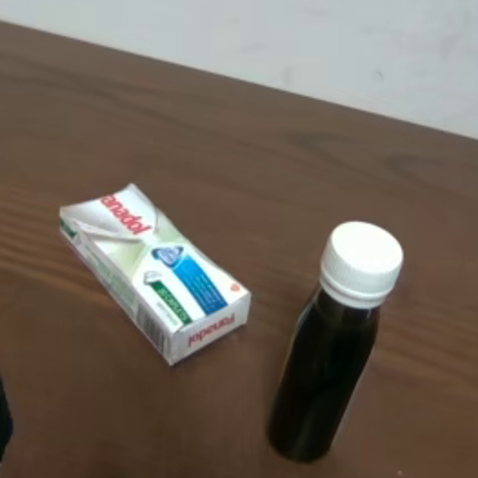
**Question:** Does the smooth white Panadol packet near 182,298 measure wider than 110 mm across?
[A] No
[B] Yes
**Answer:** A

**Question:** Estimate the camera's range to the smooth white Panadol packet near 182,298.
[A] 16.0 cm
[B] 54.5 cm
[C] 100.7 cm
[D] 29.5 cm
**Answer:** D

